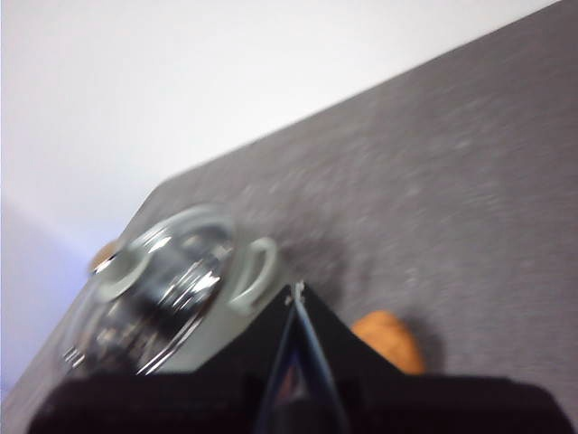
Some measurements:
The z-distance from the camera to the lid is 494 millimetres.
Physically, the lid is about 217 millimetres in length.
